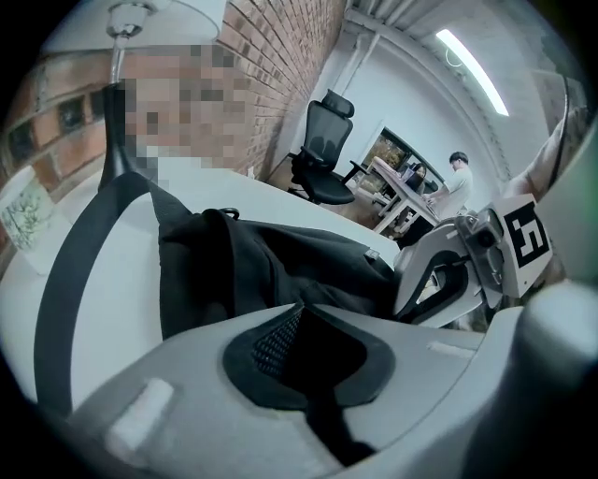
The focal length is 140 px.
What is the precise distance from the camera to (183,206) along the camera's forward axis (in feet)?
0.402

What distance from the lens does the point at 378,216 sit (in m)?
2.267

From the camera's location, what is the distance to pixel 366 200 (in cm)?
252.8

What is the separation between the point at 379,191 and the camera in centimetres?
274.1

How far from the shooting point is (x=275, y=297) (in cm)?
10.3

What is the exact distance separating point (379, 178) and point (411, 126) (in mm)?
1406

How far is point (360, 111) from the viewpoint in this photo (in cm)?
204.3

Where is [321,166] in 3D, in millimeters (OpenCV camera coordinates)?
(225, -721, 1361)

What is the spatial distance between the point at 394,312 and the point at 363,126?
10.854 feet

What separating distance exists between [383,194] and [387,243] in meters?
2.921

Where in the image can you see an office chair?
(323,163)

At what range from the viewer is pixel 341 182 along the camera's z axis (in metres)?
1.358

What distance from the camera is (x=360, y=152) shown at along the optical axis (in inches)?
101.37

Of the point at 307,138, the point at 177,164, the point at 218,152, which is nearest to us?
the point at 177,164

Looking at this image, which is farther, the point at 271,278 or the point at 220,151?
the point at 220,151

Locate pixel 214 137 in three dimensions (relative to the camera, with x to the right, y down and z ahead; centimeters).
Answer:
(-31.4, -36.3, 40.9)

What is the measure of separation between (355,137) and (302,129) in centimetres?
108.2

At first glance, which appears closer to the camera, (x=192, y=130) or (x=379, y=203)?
(x=192, y=130)
